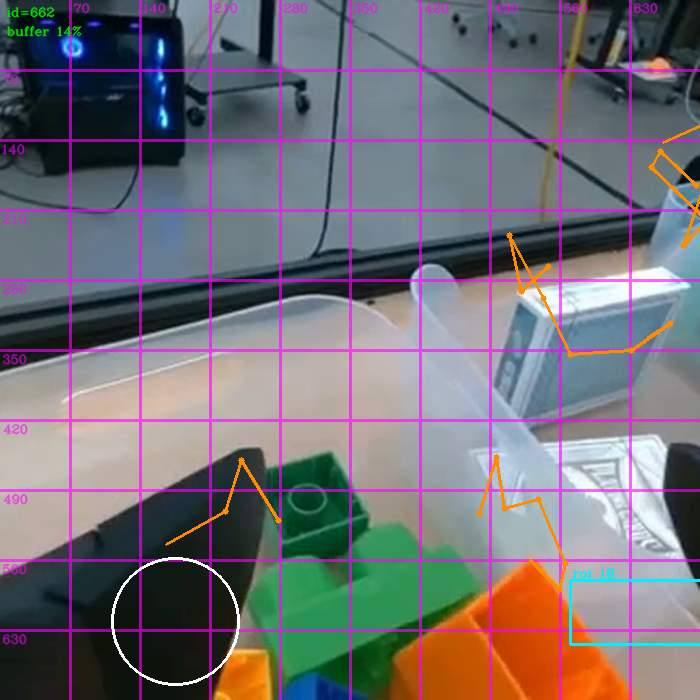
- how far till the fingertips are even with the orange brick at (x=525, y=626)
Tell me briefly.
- Estimated 2.6 cm.
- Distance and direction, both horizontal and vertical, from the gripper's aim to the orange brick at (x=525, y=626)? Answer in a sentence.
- Move 2.0 cm right and 6.0 cm down.
